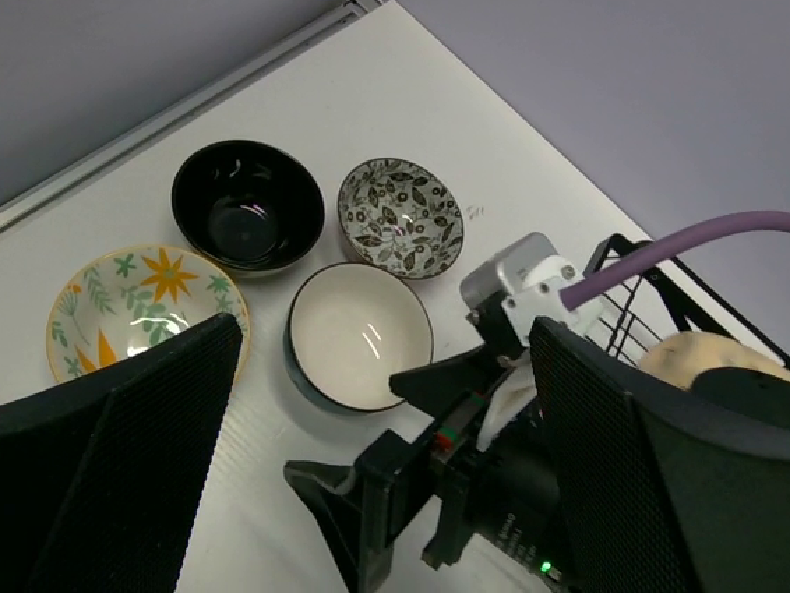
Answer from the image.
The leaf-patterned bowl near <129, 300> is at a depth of 38.7cm.
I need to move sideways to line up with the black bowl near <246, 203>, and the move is 12.8cm to the left.
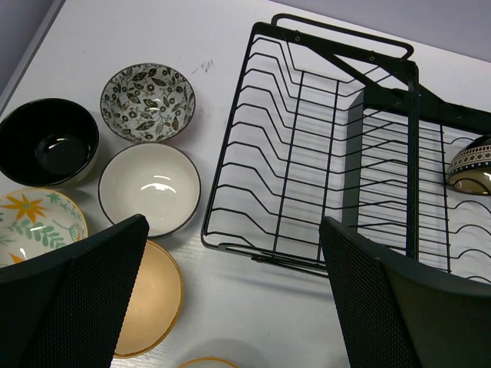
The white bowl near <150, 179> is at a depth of 39.7cm.
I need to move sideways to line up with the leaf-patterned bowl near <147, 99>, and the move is 13.5cm to the left.
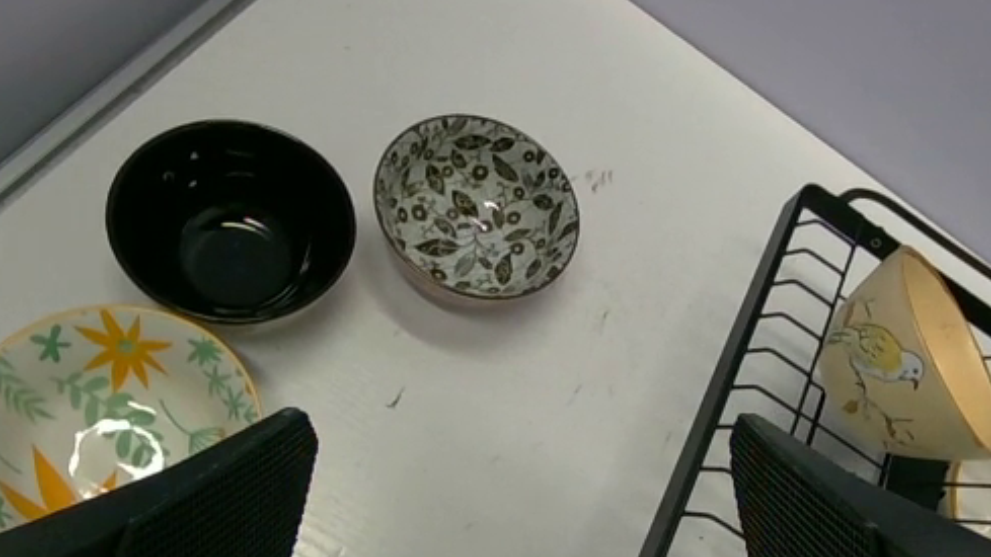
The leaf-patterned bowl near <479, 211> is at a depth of 48.8cm.
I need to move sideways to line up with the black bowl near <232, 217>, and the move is 16.8cm to the left.
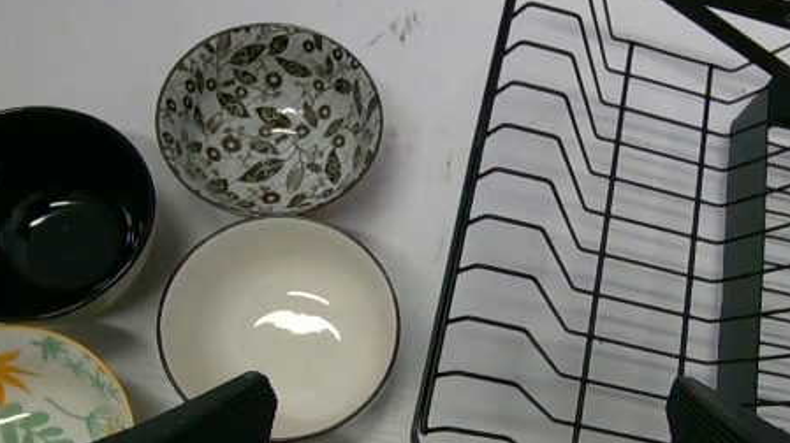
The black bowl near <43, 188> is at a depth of 37.1cm.
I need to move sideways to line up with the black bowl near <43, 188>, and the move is 24.3cm to the left.
